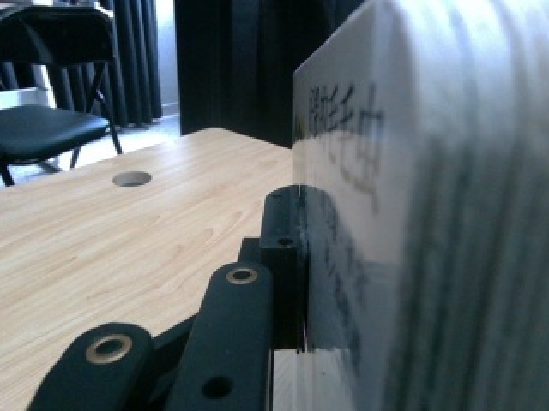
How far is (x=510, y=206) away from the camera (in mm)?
40

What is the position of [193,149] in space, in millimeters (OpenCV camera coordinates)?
(-132, -91, 611)

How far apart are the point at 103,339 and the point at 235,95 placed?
1.561 meters

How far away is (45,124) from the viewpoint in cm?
117.0

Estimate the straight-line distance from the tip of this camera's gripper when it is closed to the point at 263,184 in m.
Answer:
0.405

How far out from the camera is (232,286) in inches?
3.09

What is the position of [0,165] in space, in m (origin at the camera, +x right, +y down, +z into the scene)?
(-0.702, -0.104, 0.976)

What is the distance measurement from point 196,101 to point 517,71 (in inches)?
59.49

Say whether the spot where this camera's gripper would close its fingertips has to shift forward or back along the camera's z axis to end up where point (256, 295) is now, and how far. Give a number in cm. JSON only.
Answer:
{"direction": "back", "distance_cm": 3.7}

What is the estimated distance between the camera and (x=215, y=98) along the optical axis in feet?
4.840

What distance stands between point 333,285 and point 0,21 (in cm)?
107.2

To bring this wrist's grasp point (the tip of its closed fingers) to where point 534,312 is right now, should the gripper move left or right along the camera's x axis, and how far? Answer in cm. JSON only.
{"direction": "right", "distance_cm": 1.8}

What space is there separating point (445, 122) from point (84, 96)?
2339mm

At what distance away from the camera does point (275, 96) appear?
5.112 ft

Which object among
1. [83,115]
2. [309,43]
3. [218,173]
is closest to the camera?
[218,173]

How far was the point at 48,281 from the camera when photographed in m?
0.321

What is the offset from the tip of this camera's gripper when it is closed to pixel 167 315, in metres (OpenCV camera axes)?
(-0.097, 0.079, 0.181)

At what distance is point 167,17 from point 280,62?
1.334m

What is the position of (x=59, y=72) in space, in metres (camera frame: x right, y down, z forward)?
(-1.064, -0.658, 1.872)

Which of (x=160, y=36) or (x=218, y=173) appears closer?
(x=218, y=173)

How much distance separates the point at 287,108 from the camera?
154.9 cm

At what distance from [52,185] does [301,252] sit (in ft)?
1.543

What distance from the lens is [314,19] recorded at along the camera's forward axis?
1.336 meters

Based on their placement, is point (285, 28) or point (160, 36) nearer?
point (285, 28)

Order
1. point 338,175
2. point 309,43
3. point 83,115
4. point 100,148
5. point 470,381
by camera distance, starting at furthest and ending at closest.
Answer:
point 100,148 > point 309,43 > point 83,115 > point 338,175 > point 470,381

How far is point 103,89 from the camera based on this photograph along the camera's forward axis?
2.165 m

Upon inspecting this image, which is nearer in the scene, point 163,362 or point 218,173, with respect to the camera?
point 163,362
